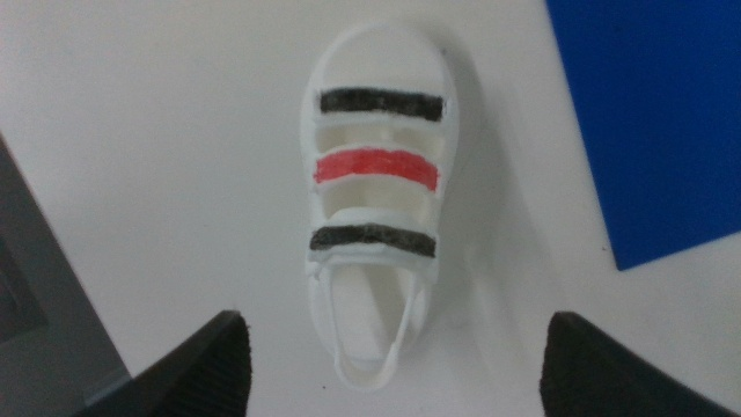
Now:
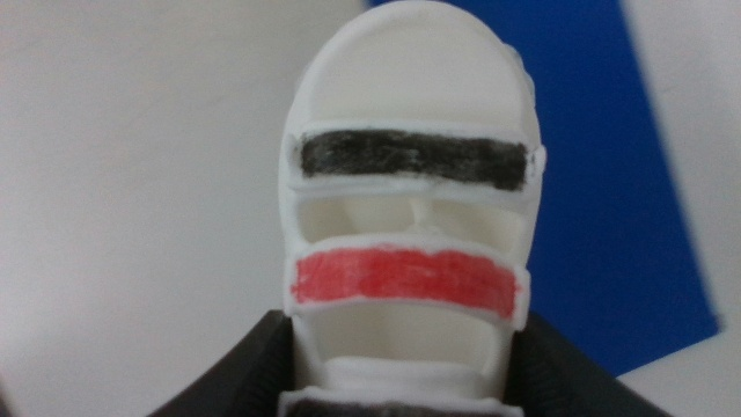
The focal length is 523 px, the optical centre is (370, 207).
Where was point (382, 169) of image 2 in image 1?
moved
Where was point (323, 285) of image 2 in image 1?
moved
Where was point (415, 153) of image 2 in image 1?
moved
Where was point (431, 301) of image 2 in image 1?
moved
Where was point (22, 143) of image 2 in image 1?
out of view
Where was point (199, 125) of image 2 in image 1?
out of view
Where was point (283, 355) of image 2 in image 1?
on the gripper
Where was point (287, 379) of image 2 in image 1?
on the gripper
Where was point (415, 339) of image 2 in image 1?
moved
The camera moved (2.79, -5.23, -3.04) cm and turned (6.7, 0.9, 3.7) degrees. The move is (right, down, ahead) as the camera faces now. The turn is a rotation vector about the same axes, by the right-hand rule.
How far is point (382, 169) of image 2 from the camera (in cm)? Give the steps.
Same point in image 1: it moved, so can't triangulate
Estimated depth: about 8.7 cm
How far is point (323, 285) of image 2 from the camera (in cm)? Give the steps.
Same point in image 1: it moved, so can't triangulate
Estimated depth: about 8.7 cm
